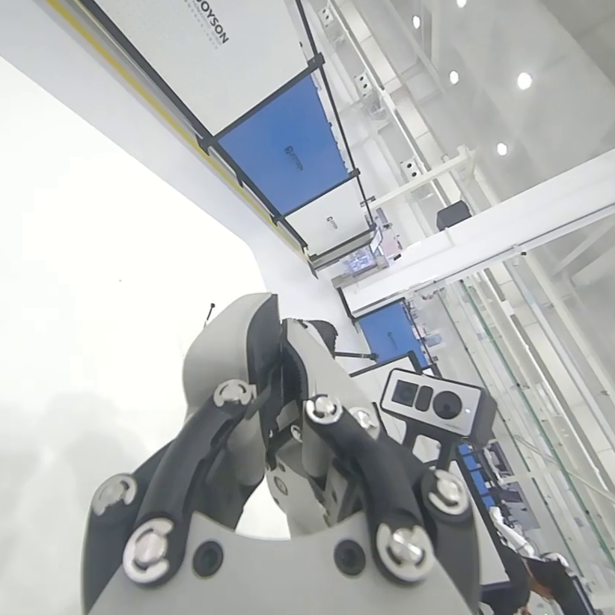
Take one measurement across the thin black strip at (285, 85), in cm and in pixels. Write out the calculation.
True size ≈ 76.8 cm
Opposite edges: (220, 138), (323, 56)
Apparent size = sqrt((323 - 220)^2 + (138 - 56)^2) = 132 px
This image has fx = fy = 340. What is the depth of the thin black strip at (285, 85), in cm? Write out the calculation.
Distance = focal length * true size / apparent size = 340 * 76.8 / 132 = 197.8 cm
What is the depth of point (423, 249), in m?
3.44
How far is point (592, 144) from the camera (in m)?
2.92
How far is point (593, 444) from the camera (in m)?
4.18
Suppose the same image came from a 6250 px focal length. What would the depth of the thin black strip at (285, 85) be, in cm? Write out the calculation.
Distance = focal length * true size / apparent size = 6250 * 76.8 / 132 = 3636.4 cm
